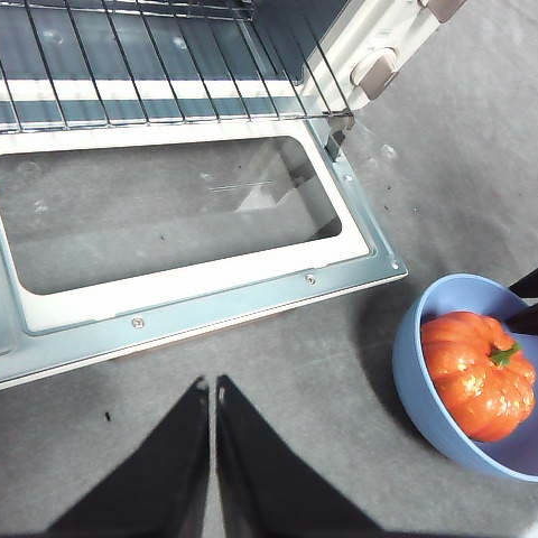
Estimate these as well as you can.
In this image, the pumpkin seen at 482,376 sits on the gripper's right.
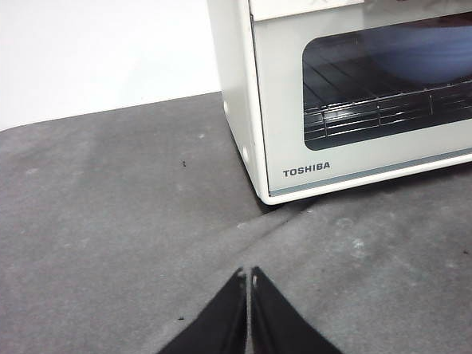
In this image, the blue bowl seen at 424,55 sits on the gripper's right.
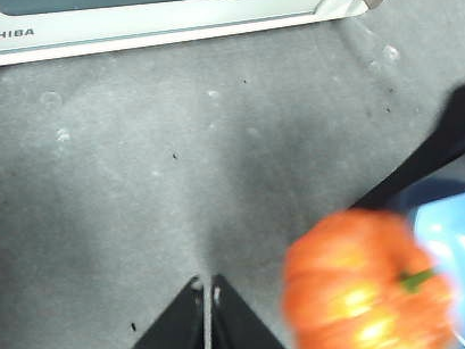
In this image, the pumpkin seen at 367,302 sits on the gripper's right.
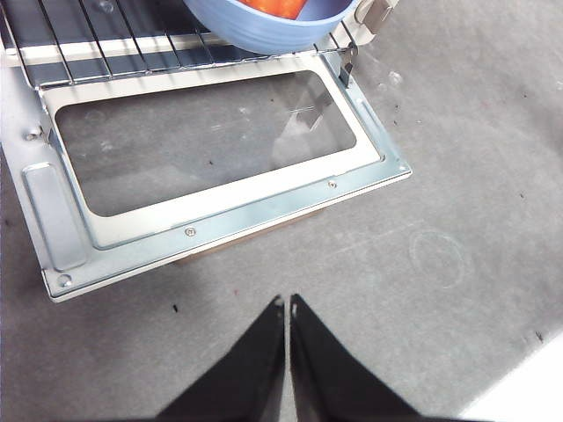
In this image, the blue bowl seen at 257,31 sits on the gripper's left.
